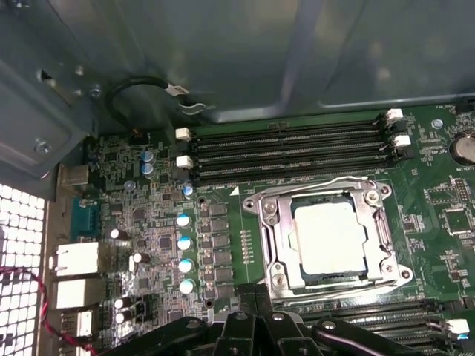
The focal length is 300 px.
Query: Estimate the processor socket located at (327, 244)'s real width, not how big it looks in the image. Report lengths in cm.
Result: 8 centimeters
